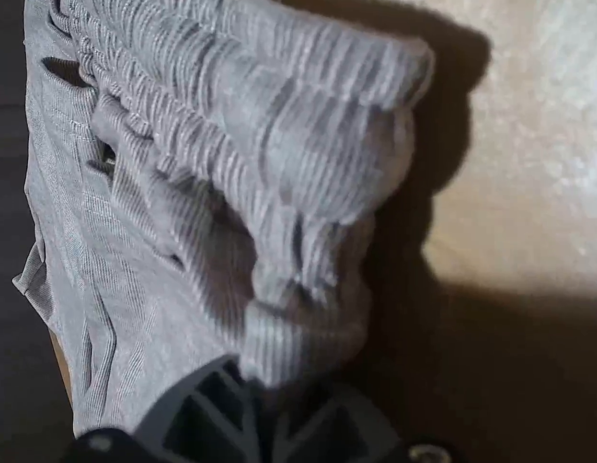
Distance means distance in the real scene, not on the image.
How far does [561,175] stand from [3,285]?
1.593 meters

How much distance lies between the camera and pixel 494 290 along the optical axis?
0.078 metres

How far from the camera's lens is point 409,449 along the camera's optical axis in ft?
0.251

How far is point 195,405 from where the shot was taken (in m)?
0.090

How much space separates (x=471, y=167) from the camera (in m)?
0.077

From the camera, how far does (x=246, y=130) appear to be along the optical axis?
0.091 m

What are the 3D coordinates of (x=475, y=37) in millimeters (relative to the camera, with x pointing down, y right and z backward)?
(-31, 28, -72)

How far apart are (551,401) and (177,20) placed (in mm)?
115

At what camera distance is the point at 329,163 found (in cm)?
7.8

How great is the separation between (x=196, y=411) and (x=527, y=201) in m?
0.070

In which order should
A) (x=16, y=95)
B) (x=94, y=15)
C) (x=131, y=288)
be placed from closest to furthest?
(x=94, y=15)
(x=131, y=288)
(x=16, y=95)

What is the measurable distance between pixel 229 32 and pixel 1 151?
47.17 inches

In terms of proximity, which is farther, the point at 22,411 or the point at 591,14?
the point at 22,411

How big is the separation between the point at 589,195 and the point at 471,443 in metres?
0.052

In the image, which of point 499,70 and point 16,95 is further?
point 16,95

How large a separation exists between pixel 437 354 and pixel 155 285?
0.420 ft

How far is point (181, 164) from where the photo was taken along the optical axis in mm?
124

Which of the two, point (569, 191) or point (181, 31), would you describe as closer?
point (569, 191)

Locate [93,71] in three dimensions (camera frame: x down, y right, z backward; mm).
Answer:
(-64, -81, -176)

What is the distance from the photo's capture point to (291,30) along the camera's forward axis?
8.2 cm

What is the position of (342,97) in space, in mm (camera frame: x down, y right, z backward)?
(-22, 8, -78)

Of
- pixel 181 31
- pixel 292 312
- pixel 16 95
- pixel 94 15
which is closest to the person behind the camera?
pixel 292 312

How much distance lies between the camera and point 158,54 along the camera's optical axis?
11.8cm
